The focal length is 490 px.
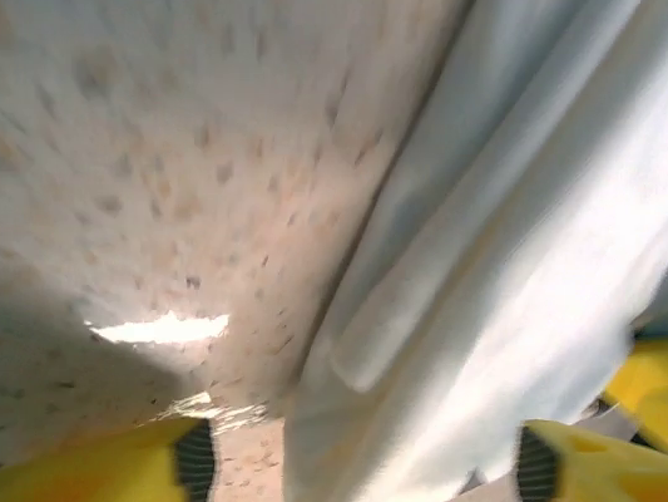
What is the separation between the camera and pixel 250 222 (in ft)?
0.272

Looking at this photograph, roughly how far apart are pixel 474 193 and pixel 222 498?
3.69 inches

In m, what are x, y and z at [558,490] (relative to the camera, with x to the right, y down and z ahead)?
(0.036, 0.038, 0.075)

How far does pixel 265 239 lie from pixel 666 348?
0.776 feet

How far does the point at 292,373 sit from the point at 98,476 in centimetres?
4.8

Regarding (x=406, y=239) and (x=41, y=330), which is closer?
(x=41, y=330)

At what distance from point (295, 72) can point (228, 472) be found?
0.091 meters

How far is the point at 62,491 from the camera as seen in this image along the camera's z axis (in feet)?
0.228

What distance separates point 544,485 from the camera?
3.19 inches

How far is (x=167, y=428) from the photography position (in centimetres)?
8.4

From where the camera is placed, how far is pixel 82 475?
0.231 feet

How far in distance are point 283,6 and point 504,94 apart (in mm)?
51

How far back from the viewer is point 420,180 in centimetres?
10.2

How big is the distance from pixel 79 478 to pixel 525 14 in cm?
11.0

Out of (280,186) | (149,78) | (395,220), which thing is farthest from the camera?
(395,220)

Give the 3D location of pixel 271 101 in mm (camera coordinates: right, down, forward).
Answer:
(-9, -22, 74)

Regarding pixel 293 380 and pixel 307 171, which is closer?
pixel 307 171

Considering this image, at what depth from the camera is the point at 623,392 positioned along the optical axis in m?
0.227

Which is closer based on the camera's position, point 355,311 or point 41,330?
point 41,330

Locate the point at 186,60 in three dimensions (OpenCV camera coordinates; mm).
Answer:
(-19, -25, 64)

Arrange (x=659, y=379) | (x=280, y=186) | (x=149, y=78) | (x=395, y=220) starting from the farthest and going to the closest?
(x=659, y=379), (x=395, y=220), (x=280, y=186), (x=149, y=78)

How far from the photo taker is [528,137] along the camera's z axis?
0.098 m

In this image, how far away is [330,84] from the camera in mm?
79
